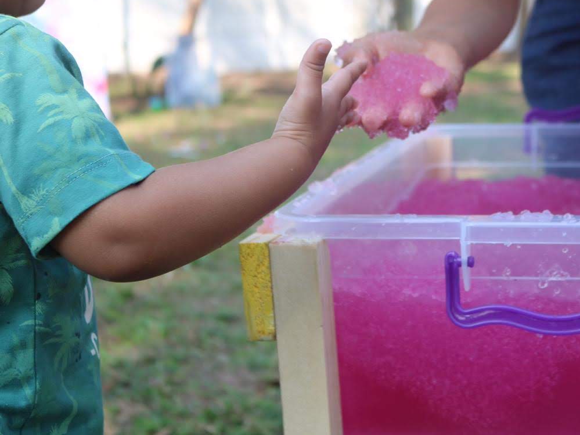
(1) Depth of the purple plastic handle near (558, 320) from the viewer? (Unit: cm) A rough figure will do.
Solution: 84 centimeters
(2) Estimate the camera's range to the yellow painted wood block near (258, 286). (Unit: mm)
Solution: 875 millimeters
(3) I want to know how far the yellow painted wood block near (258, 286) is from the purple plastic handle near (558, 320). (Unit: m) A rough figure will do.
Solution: 0.22 meters
